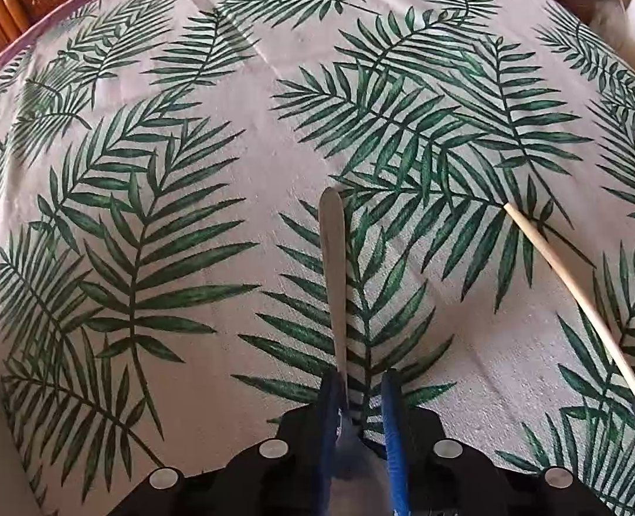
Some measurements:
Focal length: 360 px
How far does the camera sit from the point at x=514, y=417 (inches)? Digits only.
4.5
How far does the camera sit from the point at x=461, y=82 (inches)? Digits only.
7.1
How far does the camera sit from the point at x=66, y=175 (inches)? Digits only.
7.0
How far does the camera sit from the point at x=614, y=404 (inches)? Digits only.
4.3
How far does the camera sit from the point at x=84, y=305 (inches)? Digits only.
5.8
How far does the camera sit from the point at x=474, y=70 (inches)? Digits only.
7.2
